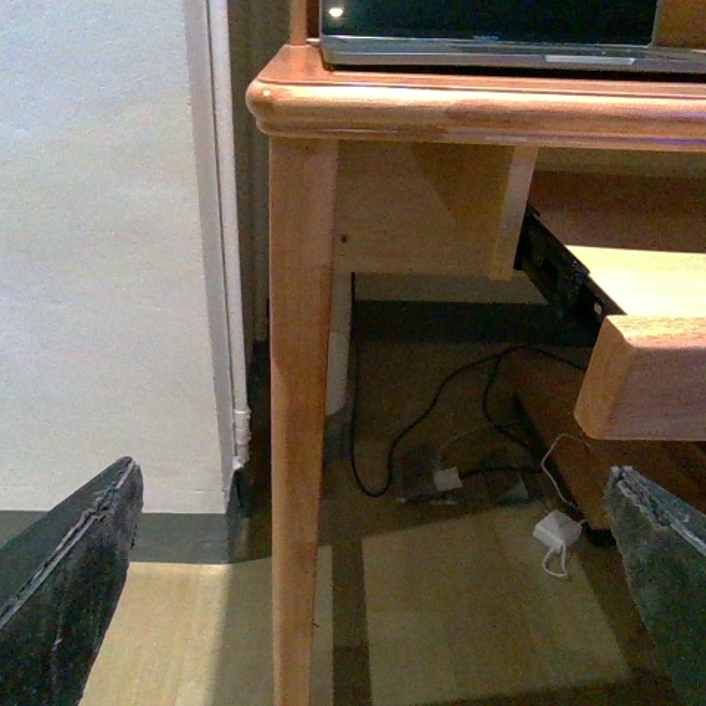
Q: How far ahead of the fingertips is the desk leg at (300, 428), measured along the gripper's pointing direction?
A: The desk leg at (300, 428) is 27.1 cm ahead.
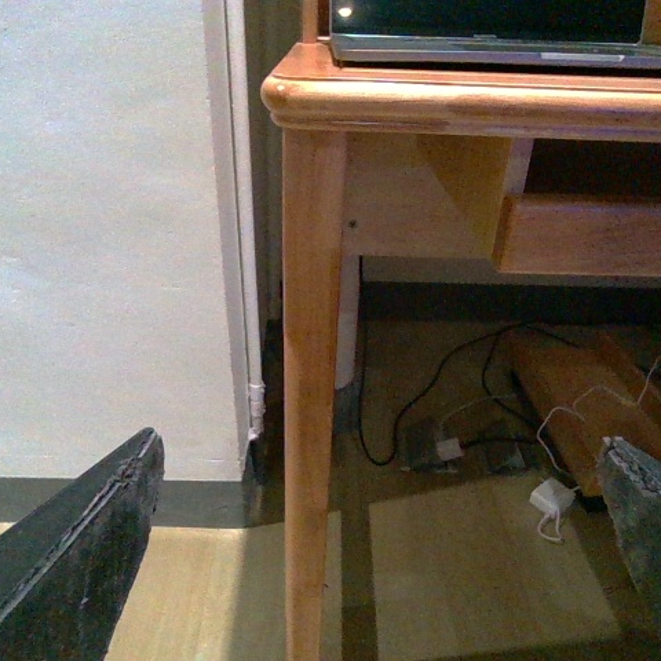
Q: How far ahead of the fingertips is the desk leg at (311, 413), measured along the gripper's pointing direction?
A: The desk leg at (311, 413) is 27.3 cm ahead.
